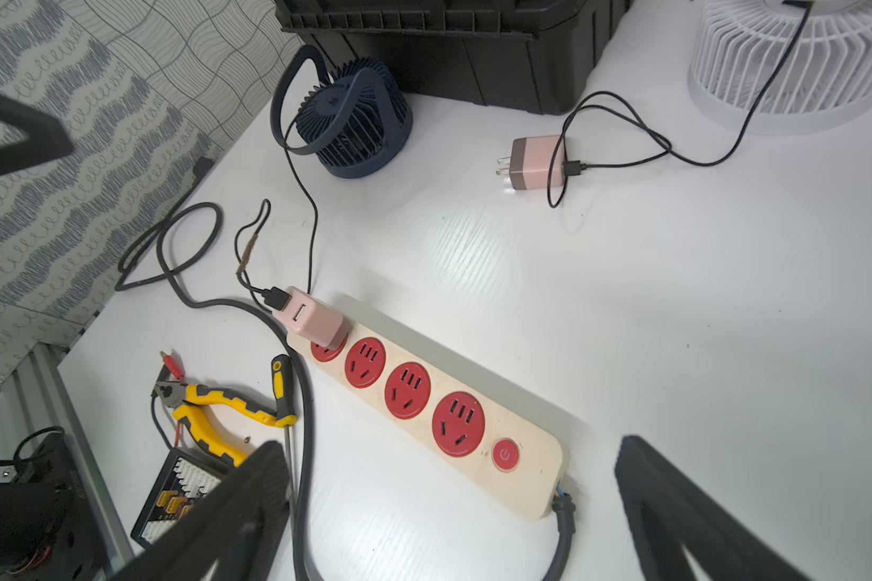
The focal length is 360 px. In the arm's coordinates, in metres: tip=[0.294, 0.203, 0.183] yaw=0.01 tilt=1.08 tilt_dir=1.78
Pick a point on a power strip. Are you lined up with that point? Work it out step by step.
Power strip: pixel (512, 458)
Spot straight below the gripper: (535, 486)
Offset right in the image ≈ -0.012 m
Offset up in the image ≈ 0.014 m
Image right, in the arm's axes = (cos(yaw), sin(yaw)) = (cos(0.01), sin(0.01)) = (1.000, 0.010)
Image up, in the arm's axes = (-sin(yaw), cos(yaw)) = (-0.010, 1.000)
Move = offset right × image right + offset up × image up = -0.012 × (1.000, 0.010) + 0.014 × (-0.010, 1.000) = (-0.012, 0.014) m
Target = tip + move = (0.294, 0.203) + (-0.012, 0.014) = (0.282, 0.217) m
Length of the move = √((-0.012)² + 0.014²) = 0.018 m
Lined up (within 0.02 m)? 0.018 < 0.02, so yes
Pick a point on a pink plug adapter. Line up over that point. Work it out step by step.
Pink plug adapter: pixel (307, 317)
Spot straight below the gripper: (535, 486)
Offset right in the image ≈ -0.148 m
Offset up in the image ≈ 0.099 m
Image right, in the arm's axes = (cos(yaw), sin(yaw)) = (cos(0.01), sin(0.01)) = (1.000, 0.010)
Image up, in the arm's axes = (-sin(yaw), cos(yaw)) = (-0.010, 1.000)
Move = offset right × image right + offset up × image up = -0.148 × (1.000, 0.010) + 0.099 × (-0.010, 1.000) = (-0.149, 0.098) m
Target = tip + move = (0.294, 0.203) + (-0.149, 0.098) = (0.145, 0.301) m
Length of the move = √((-0.149)² + 0.098²) = 0.178 m
Lined up before moving (within 0.02 m)? 0.178 ≥ 0.02, so no
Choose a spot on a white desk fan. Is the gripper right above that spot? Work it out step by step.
White desk fan: pixel (864, 45)
Spot straight below the gripper: (535, 486)
Offset right in the image ≈ 0.241 m
Offset up in the image ≈ 0.221 m
Image right, in the arm's axes = (cos(yaw), sin(yaw)) = (cos(0.01), sin(0.01)) = (1.000, 0.010)
Image up, in the arm's axes = (-sin(yaw), cos(yaw)) = (-0.010, 1.000)
Move = offset right × image right + offset up × image up = 0.241 × (1.000, 0.010) + 0.221 × (-0.010, 1.000) = (0.239, 0.223) m
Target = tip + move = (0.294, 0.203) + (0.239, 0.223) = (0.533, 0.426) m
Length of the move = √(0.239² + 0.223²) = 0.327 m
Lined up (within 0.02 m)? 0.327 ≥ 0.02, so no
